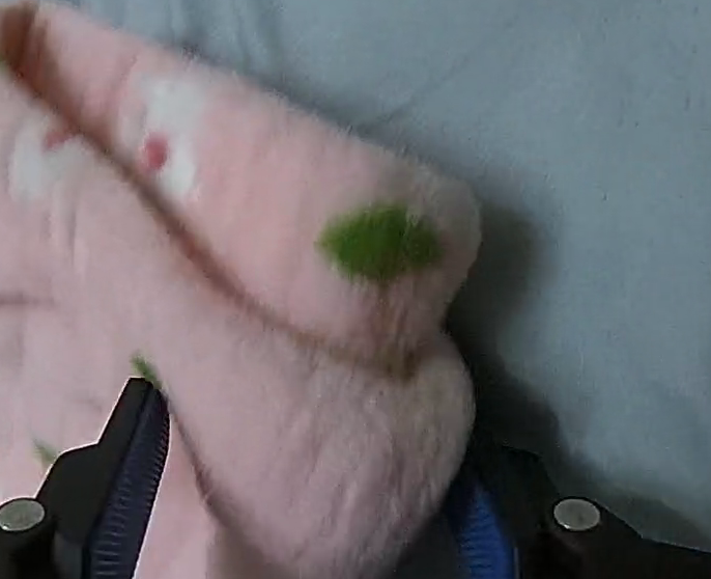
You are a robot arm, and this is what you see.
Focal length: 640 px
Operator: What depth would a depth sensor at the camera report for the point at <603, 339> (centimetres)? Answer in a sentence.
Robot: Seen from the camera, the point at <603, 339> lies at a depth of 9.8 centimetres.
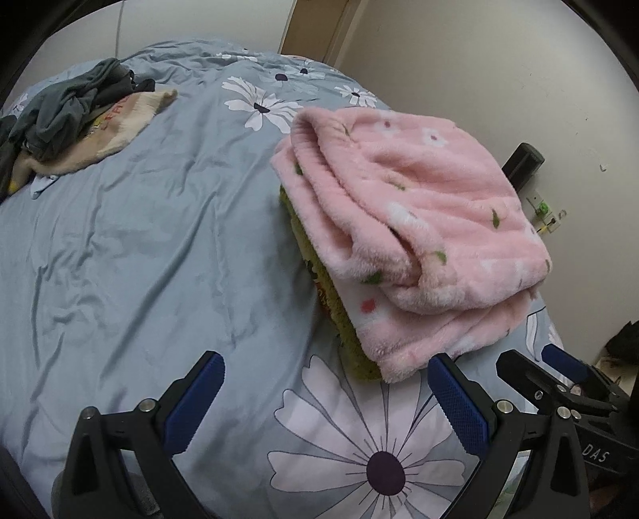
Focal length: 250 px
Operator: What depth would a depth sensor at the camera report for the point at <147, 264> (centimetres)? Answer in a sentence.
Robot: Seen from the camera, the point at <147, 264> lies at a depth of 19.8 centimetres.
